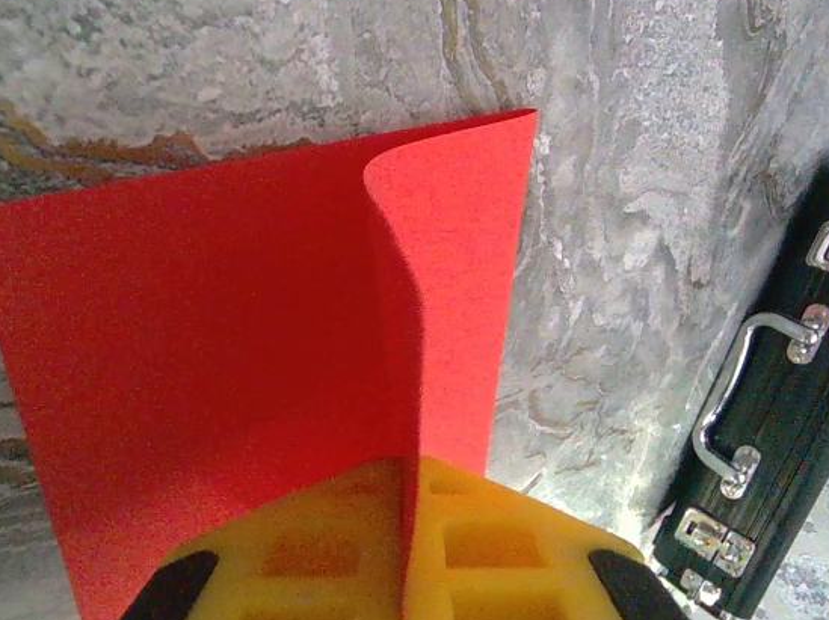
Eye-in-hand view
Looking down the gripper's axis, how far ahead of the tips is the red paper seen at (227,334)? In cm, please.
0.5 centimetres
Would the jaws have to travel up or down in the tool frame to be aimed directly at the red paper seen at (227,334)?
up
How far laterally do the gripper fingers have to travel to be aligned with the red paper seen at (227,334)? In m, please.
left 0.025 metres
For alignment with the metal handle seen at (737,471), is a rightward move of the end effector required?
yes
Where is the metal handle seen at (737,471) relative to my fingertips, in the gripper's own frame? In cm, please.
right 20.6 centimetres; down 19.2 centimetres; forward 20.1 centimetres
